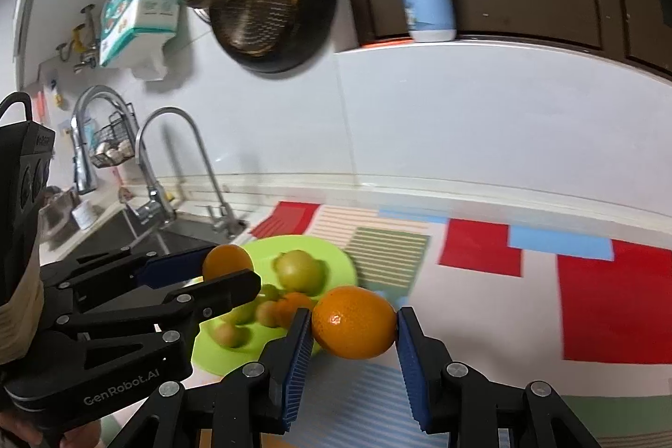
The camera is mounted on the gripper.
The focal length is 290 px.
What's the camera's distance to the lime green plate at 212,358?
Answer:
~250 millimeters
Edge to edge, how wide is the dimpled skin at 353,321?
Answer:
~32 millimeters
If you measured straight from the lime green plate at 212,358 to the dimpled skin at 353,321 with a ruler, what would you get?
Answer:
~224 millimeters
